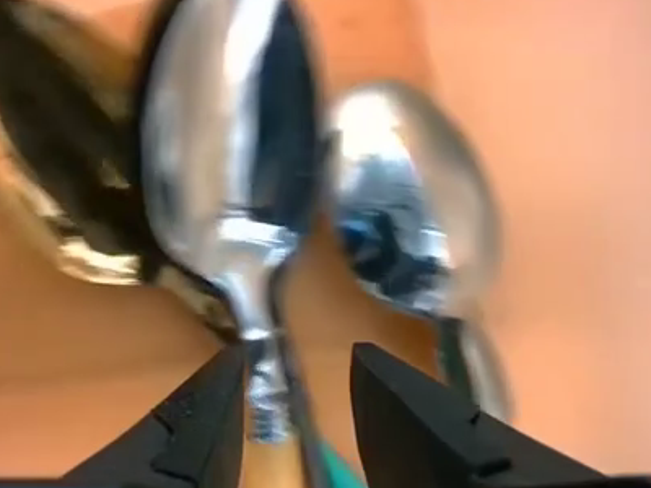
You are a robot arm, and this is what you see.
In the picture from the camera on the wrist, what's the up/down difference between the spoon handle at <264, 402> and the gripper's direction line? Give it in inches.
Answer:
0.2 down
How much do the fingers need to go left or right to get in line with the spoon handle at <264, 402>? Give it in inches.
Answer:
0.3 to the left
please estimate depth for the spoon handle at <264, 402>
Give it in inches. Digits only.
Answer:
4.1
